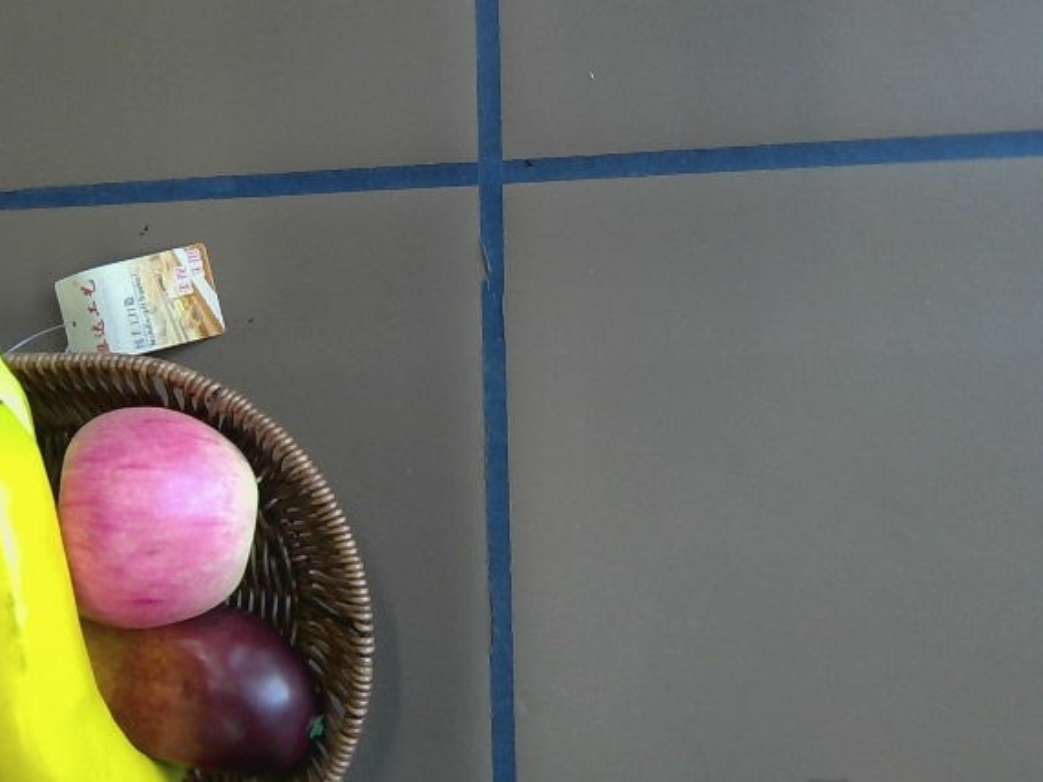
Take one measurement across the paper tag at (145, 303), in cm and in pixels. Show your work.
Actual size: about 7.1 cm
Endpoints: (62, 323), (214, 288)
Size in the image = sqrt((214 - 62)^2 + (323 - 288)^2) = 156 px
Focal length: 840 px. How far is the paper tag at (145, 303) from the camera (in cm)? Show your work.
Distance from the camera = focal length * actual size / size in the image = 840 * 7.1 / 156 = 38.2 cm
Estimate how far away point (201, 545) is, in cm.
30.3
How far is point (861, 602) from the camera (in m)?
0.346
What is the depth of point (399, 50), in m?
0.363
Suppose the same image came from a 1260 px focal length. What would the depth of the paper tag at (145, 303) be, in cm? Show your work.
Distance from the camera = focal length * actual size / size in the image = 1260 * 7.1 / 156 = 57.3 cm
